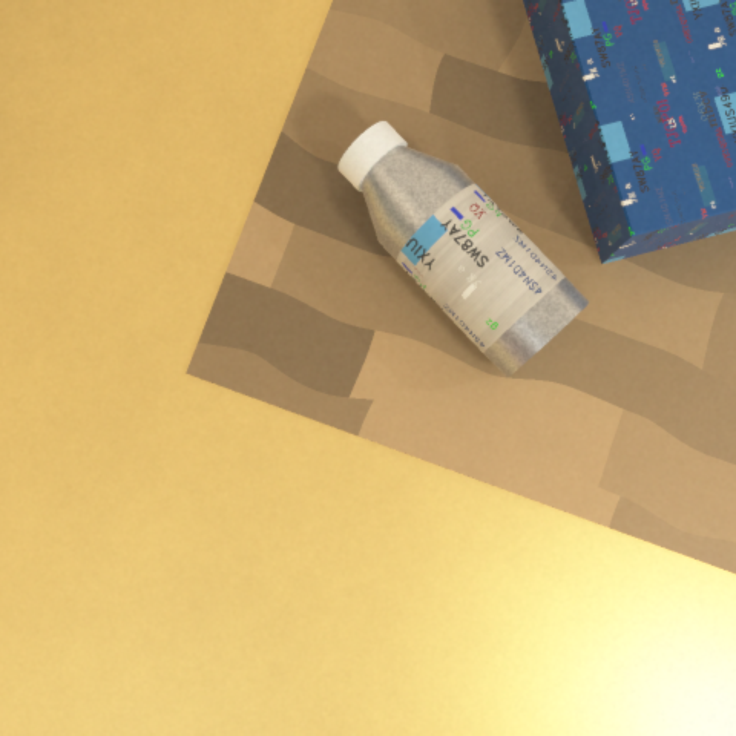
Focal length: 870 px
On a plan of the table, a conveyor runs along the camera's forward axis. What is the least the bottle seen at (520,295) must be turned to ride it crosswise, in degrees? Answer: 47 degrees
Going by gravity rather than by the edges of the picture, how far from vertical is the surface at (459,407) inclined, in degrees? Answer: 90 degrees
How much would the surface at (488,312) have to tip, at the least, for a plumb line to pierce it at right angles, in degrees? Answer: 39 degrees
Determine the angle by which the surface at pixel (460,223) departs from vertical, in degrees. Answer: 86 degrees
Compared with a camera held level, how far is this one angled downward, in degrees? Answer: 83 degrees
